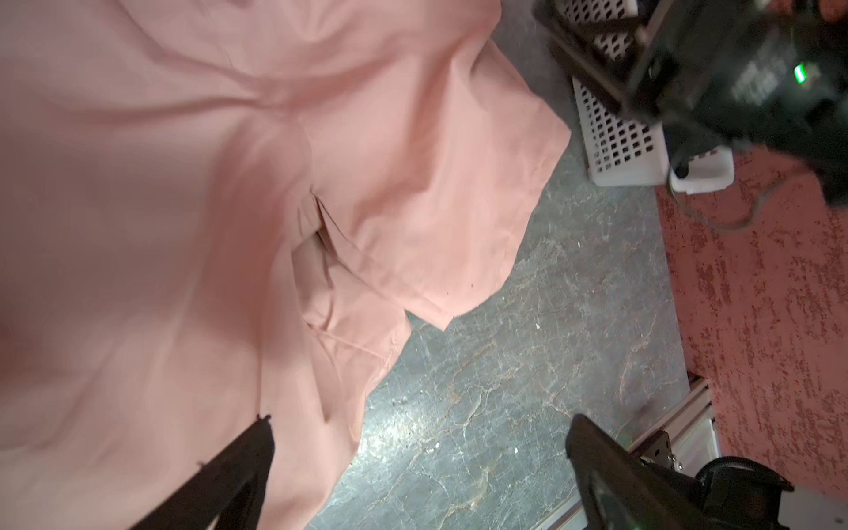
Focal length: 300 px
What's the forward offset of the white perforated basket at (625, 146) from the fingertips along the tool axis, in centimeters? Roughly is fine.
The forward distance from the fingertips along the approach axis to the white perforated basket at (625, 146) is 34 centimeters.
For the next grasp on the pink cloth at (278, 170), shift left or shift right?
Horizontally, the pink cloth at (278, 170) is offset from the gripper to the left.
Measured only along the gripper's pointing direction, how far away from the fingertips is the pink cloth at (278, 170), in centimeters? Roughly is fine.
In the gripper's forward direction, the gap from the tips to the pink cloth at (278, 170) measures 14 centimeters.
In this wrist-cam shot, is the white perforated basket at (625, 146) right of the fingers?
yes
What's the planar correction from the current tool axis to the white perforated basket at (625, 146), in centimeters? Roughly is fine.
To center the white perforated basket at (625, 146) on the tool axis, the gripper moves 27 centimeters to the right and 4 centimeters up.
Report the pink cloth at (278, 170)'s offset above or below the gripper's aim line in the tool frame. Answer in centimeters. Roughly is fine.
For the arm to point straight at the pink cloth at (278, 170), its up/down shift in the tool frame is 5 centimeters up.
